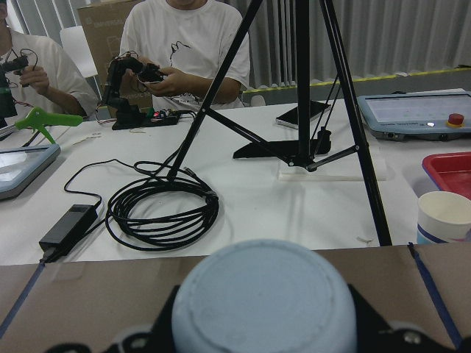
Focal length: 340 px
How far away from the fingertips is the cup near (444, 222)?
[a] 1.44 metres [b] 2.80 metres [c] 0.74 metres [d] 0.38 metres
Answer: d
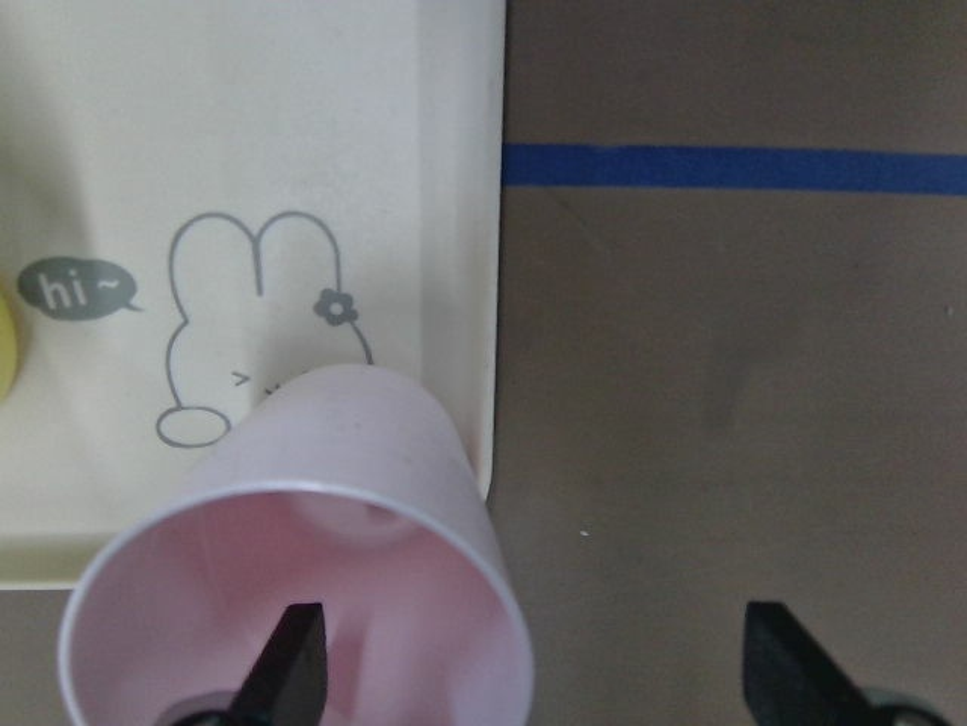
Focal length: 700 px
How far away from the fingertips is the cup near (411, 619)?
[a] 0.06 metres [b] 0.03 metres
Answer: b
